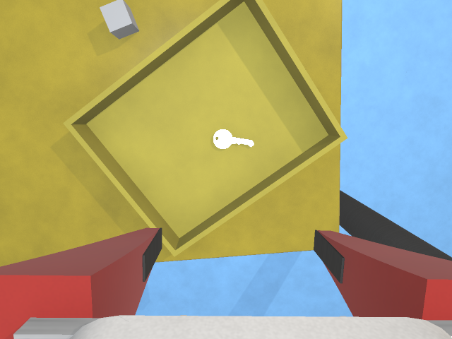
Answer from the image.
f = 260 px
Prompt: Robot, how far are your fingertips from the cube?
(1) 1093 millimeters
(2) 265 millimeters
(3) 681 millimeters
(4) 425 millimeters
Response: (2)

